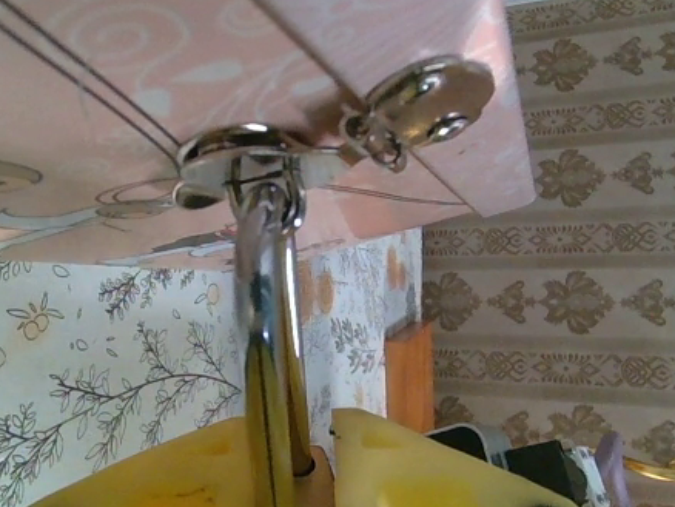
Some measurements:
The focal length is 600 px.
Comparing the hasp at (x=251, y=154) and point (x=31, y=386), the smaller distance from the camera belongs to the hasp at (x=251, y=154).
